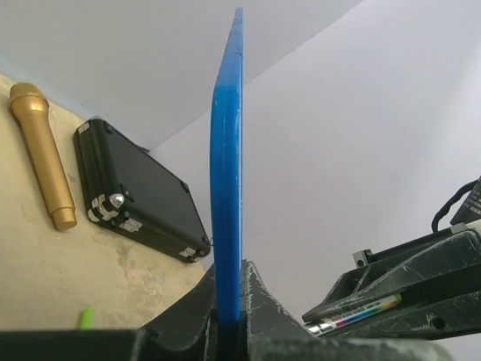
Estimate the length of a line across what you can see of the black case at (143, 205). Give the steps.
Physical size ≈ 31.6 cm
Opposite edges: (76, 153), (206, 255)
Size in the image = √((206 − 76)² + (255 − 153)²) = 165 px
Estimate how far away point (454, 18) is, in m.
0.809
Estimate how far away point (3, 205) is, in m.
0.386
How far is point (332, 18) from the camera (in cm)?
86.8
